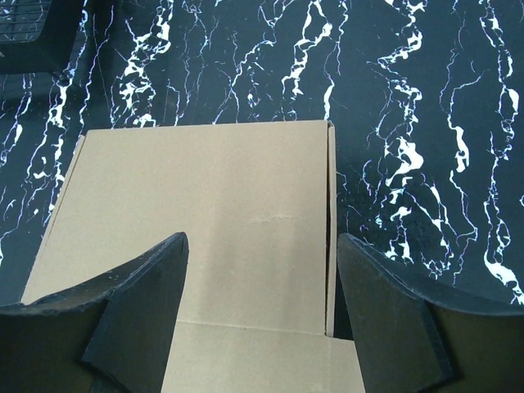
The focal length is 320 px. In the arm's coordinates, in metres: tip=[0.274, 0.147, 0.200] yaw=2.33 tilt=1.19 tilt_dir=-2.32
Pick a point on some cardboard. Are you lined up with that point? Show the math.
Cardboard: pixel (248, 188)
Going straight down, the gripper lands at: (288, 269)
Offset right in the picture ≈ -0.034 m
Offset up in the picture ≈ 0.072 m
Picture right, in the arm's axes = (cos(yaw), sin(yaw)) = (cos(2.33), sin(2.33)) = (-0.688, 0.725)
Picture up, in the arm's axes = (-sin(yaw), cos(yaw)) = (-0.725, -0.688)
Move = offset right × picture right + offset up × picture up = -0.034 × (-0.688, 0.725) + 0.072 × (-0.725, -0.688) = (-0.029, -0.074) m
Target = tip + move = (0.274, 0.147) + (-0.029, -0.074) = (0.245, 0.073) m
Length of the move = √((-0.029)² + (-0.074)²) = 0.079 m
Lined up (within 0.02 m)? 0.079 ≥ 0.02, so no
